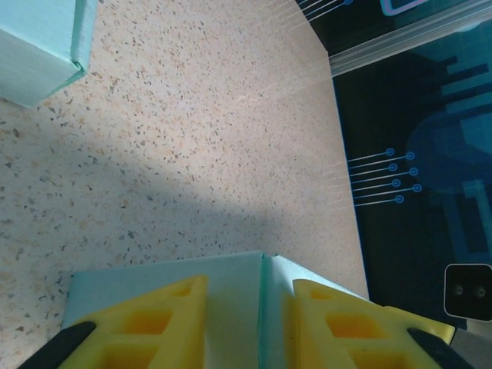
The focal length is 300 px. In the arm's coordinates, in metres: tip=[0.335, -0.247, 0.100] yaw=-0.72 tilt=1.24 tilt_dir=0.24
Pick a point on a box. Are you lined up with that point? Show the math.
Box: at (38, 46)
Where the gripper would land if lowered vertically: (250, 294)
Error right in the image ≈ -0.060 m
Error up in the image ≈ 0.078 m
Image right, in the arm's axes = (cos(yaw), sin(yaw)) = (cos(-0.72), sin(-0.72)) = (0.752, -0.659)
Image up, in the arm's axes = (-sin(yaw), cos(yaw)) = (0.659, 0.752)
Move = error right · image right + error up · image up = -0.060 · (0.752, -0.659) + 0.078 · (0.659, 0.752) = (0.006, 0.098) m
Goal = tip + move = (0.335, -0.247) + (0.006, 0.098) = (0.341, -0.149) m
Distance to move = √(0.006² + 0.098²) = 0.098 m
Lined up (within 0.02 m)? 0.098 ≥ 0.02, so no
